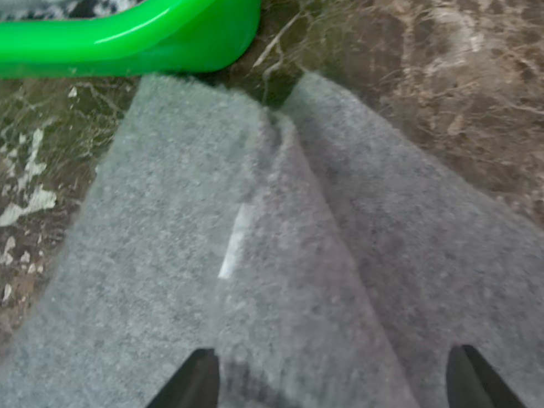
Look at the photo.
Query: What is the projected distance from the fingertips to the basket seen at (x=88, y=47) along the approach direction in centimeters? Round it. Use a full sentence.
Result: Along the tool axis, the basket seen at (x=88, y=47) sits beyond the tool tip by 8 centimeters.
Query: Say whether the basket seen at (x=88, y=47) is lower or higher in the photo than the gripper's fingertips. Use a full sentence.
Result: In the photo, the basket seen at (x=88, y=47) appears higher than the gripper's fingertips.
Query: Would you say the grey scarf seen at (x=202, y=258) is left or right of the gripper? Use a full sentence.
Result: The grey scarf seen at (x=202, y=258) is positioned to the gripper's left.
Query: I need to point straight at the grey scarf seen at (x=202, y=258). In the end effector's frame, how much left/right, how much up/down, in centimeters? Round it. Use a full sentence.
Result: The in-plane displacement from the gripper axis to the grey scarf seen at (x=202, y=258) amounts to 6 centimeters left and 3 centimeters down.
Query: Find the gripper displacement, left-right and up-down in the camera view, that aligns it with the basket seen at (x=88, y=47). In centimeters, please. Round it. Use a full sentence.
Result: The planar move that aligns the end effector with the basket seen at (x=88, y=47) is 9 centimeters left and 6 centimeters up.
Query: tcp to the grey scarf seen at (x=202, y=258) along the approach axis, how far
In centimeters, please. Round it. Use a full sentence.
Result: Measured along the approach axis, the fingertips are short of the grey scarf seen at (x=202, y=258) by 8 centimeters.
